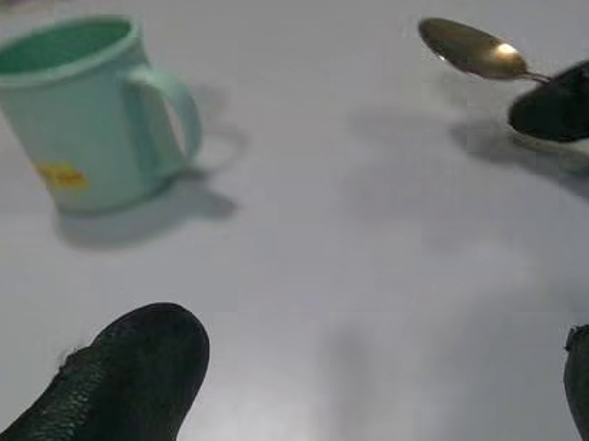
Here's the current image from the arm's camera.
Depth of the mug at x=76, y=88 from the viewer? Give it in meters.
0.261 m.
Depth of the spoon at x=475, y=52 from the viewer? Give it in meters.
0.287 m.
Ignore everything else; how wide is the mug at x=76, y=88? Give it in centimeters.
7.8 cm.
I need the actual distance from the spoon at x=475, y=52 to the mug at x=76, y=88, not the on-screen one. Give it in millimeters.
188 mm.
